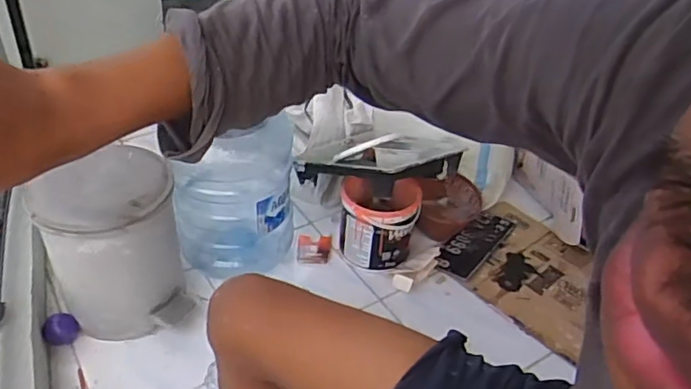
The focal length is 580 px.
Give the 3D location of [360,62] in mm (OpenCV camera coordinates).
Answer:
(11, -97, 431)

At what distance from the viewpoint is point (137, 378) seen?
110.4 centimetres

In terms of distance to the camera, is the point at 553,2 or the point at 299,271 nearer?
the point at 553,2

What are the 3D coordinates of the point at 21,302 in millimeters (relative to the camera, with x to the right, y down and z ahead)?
(-618, 206, 1114)

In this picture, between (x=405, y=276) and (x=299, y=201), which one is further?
(x=299, y=201)

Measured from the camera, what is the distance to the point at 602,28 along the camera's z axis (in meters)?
0.297

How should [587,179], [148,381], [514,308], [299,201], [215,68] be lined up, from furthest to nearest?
1. [299,201]
2. [514,308]
3. [148,381]
4. [215,68]
5. [587,179]

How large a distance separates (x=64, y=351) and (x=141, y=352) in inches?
5.70

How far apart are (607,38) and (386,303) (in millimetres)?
1059

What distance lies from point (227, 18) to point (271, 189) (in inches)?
35.30

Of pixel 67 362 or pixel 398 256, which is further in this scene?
pixel 398 256

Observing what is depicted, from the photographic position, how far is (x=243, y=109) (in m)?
0.425

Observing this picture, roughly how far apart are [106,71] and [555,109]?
26.0 centimetres

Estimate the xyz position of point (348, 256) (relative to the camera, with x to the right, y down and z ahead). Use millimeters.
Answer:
(6, 150, 1400)

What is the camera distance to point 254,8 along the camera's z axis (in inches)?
16.09

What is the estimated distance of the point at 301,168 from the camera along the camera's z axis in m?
1.317

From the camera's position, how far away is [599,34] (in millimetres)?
297

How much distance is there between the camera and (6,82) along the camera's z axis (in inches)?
12.16

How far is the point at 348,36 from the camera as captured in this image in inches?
16.54

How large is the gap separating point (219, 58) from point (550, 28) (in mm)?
203

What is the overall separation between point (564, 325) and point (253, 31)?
109.6cm

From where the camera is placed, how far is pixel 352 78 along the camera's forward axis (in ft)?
1.466

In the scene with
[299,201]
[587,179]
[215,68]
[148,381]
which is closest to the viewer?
[587,179]
